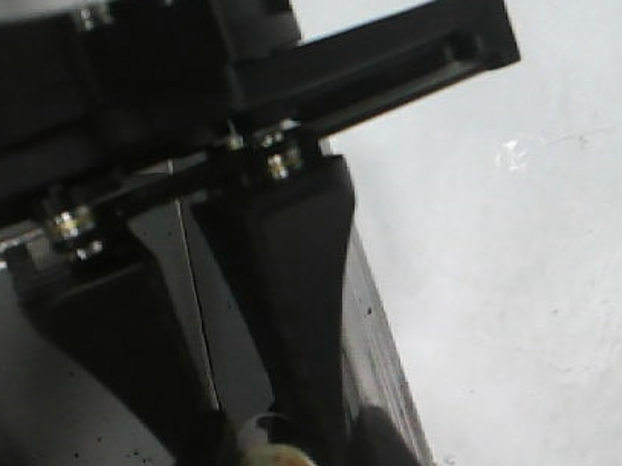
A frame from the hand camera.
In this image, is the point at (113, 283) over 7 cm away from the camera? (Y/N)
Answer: Y
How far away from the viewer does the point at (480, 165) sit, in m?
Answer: Close to 0.302 m.
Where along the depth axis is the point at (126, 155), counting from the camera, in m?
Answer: Somewhere near 0.121 m.
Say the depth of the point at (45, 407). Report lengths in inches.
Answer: It's roughly 44.0 in from the lens.
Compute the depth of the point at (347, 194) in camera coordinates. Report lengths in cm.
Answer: I'd estimate 13.5 cm.
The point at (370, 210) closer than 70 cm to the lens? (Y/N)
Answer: Y
